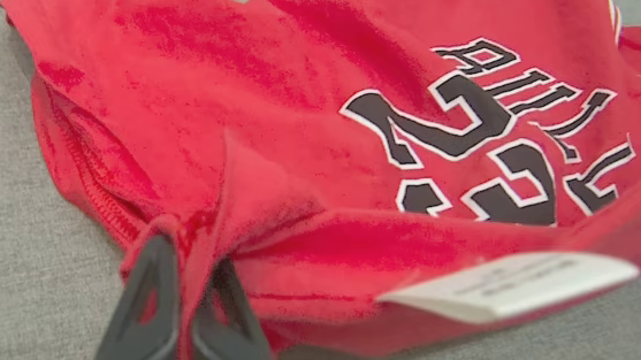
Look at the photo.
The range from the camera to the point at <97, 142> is 0.203 meters.
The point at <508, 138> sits 0.291 meters from the camera.
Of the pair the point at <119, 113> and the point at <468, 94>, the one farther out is the point at <468, 94>.
